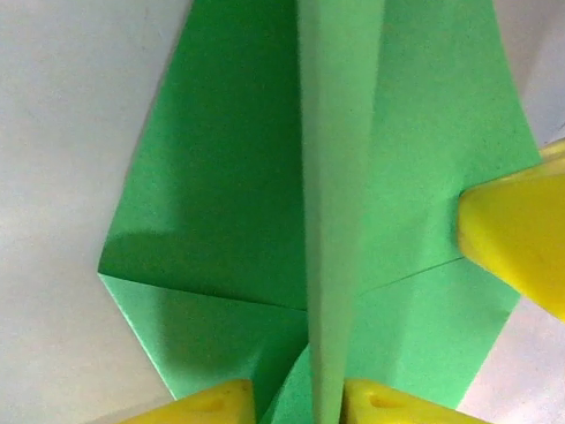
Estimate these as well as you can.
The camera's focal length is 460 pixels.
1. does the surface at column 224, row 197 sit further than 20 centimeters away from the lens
No
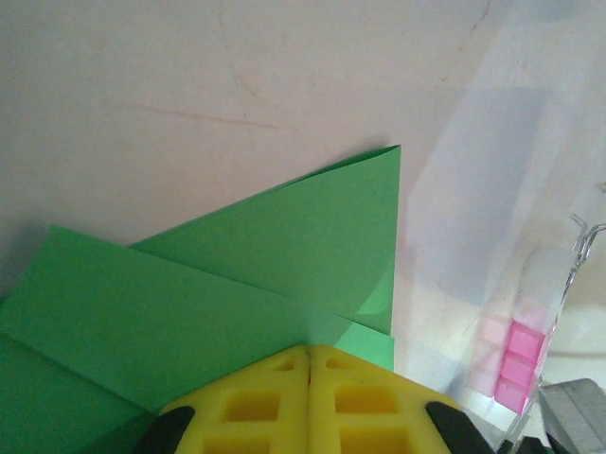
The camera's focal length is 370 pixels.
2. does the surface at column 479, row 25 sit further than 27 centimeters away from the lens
No
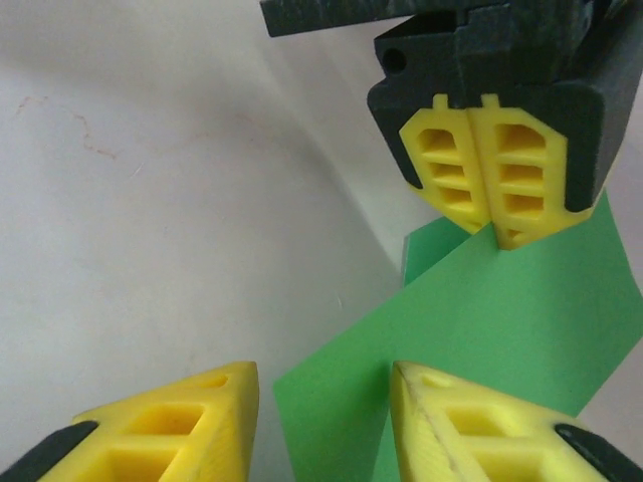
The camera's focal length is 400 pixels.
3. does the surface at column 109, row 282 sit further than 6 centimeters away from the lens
Yes
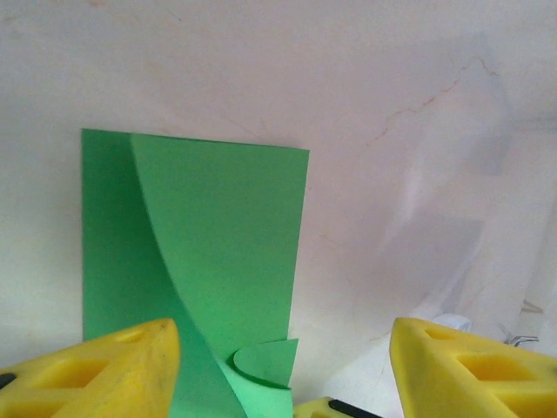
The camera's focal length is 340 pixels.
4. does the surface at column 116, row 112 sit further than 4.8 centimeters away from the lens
Yes
